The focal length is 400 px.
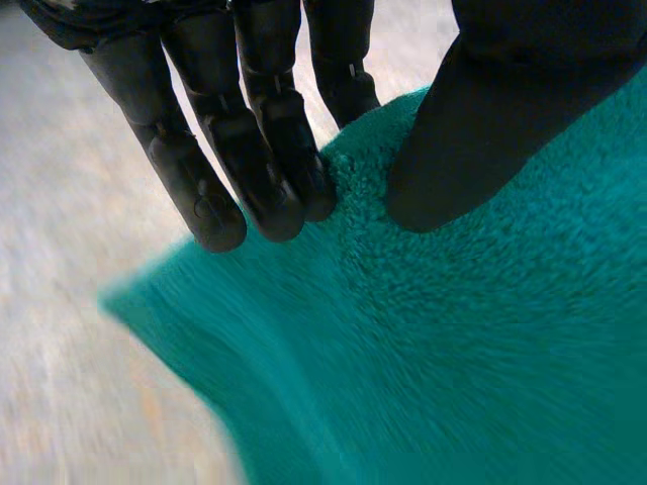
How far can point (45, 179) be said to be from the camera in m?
0.715

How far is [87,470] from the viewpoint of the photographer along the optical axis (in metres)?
0.483

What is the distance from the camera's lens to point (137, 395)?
525 mm

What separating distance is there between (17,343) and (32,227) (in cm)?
20.3

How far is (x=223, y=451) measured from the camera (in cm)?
48.8

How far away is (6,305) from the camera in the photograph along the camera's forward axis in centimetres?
59.3

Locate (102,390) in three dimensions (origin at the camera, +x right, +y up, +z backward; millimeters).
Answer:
(-298, -195, -529)

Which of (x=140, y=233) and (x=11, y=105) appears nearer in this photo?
(x=140, y=233)

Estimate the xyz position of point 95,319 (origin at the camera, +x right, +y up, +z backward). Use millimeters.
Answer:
(-337, -109, -580)

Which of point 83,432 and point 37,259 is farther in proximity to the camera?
point 37,259

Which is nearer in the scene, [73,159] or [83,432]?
[83,432]

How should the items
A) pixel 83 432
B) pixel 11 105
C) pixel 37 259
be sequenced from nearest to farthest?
pixel 83 432 → pixel 37 259 → pixel 11 105

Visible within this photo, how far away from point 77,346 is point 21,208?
0.974 feet

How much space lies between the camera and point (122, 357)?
0.551m

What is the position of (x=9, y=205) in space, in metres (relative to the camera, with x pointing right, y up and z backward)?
(-0.549, 0.070, -0.686)

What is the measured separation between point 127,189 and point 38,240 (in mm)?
162

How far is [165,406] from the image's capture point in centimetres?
51.7

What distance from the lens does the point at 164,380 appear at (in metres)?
0.534

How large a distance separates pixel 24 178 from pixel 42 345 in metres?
0.339

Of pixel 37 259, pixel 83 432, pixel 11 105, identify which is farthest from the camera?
pixel 11 105

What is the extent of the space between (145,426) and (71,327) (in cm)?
19.2

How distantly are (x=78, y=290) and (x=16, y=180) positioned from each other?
28.5 cm

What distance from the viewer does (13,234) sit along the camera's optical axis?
25.81 inches
